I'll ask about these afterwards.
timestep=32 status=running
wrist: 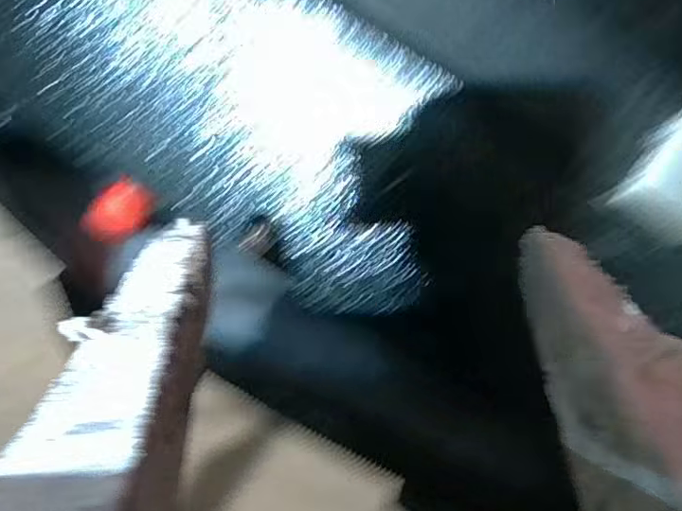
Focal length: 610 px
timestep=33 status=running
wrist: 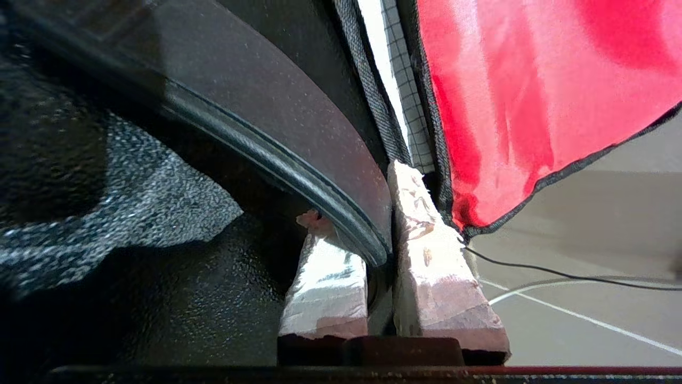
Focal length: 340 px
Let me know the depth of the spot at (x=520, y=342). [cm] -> roughly 60.4 cm
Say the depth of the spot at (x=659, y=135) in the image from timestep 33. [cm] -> roughly 25.0 cm
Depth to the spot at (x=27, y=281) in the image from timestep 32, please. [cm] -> roughly 33.9 cm
